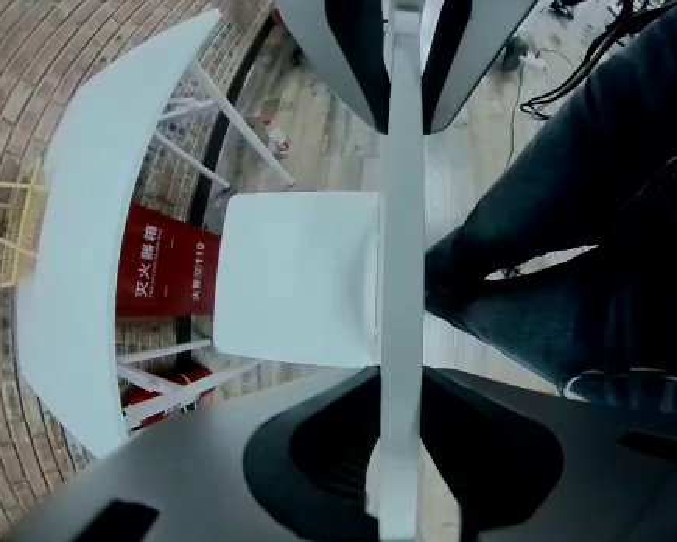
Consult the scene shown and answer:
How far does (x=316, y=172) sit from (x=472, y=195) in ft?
2.297

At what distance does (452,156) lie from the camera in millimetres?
898

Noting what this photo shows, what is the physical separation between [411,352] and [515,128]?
1325 mm

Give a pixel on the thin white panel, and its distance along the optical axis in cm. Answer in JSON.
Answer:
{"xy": [400, 239], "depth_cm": 9.7}

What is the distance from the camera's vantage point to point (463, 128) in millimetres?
895

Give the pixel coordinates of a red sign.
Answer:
(168, 270)

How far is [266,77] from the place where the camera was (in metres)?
1.165

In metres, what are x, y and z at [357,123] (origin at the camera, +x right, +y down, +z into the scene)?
(0.062, -0.699, 1.009)

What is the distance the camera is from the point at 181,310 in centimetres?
82.6

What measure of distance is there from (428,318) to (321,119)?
1.053m

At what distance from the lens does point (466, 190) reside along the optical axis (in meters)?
0.871

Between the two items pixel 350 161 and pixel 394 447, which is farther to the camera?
pixel 350 161

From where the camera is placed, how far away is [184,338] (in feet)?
3.330

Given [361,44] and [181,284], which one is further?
[181,284]

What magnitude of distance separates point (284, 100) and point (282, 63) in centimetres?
35.1

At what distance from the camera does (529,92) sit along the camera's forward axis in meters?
0.808

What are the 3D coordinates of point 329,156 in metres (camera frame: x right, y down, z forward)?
(-0.059, -0.518, 1.021)

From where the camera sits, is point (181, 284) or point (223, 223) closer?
point (181, 284)

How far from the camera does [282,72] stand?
1148 mm
